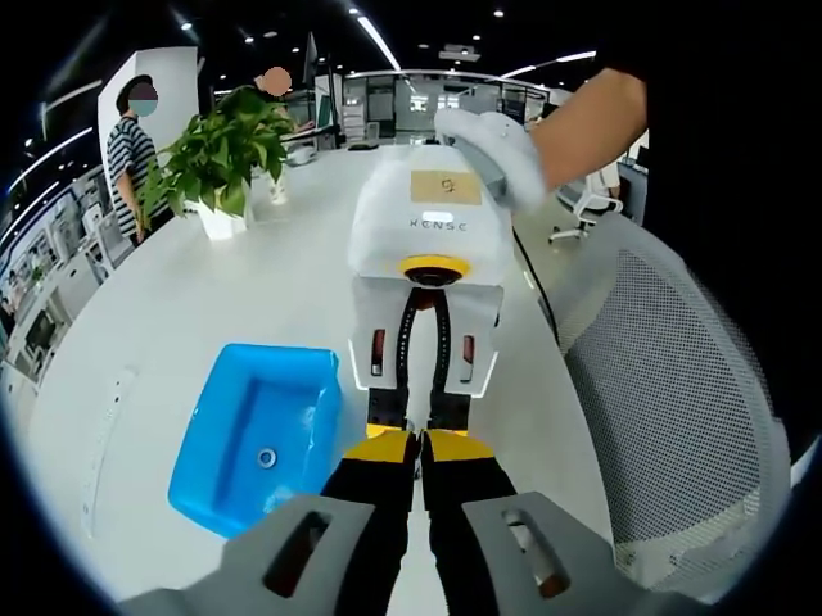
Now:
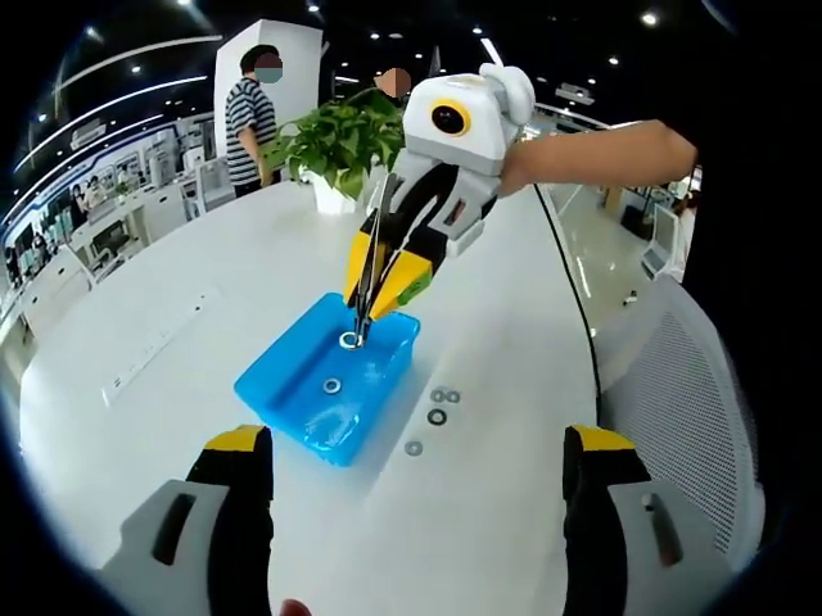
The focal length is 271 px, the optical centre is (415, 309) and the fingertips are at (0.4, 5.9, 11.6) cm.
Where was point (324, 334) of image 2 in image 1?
[239, 394]
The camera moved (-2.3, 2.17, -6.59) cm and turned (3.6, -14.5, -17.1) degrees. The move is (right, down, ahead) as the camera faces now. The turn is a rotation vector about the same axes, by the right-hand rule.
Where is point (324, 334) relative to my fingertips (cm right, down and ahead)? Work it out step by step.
In image 1: (239, 394)
Lens distortion: too large to triangulate
Estimated depth ≈ 31.4 cm
Right of the camera ≈ -11.0 cm
Down from the camera ≈ 3.0 cm
Offset = (right, down, depth) − fingertips = (-11.0, 3.0, 31.4) − (0.4, 5.9, 11.6) = (-11.4, -2.9, 19.8) cm
Between the fingers? no
